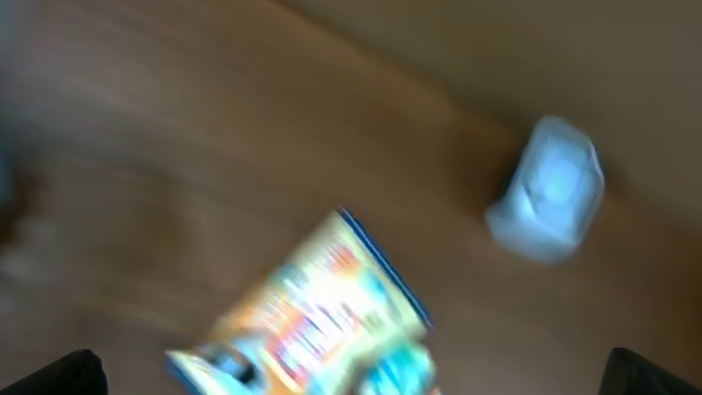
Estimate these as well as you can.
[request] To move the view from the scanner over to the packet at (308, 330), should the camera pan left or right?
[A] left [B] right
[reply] A
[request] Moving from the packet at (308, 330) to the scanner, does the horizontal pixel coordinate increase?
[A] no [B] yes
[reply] B
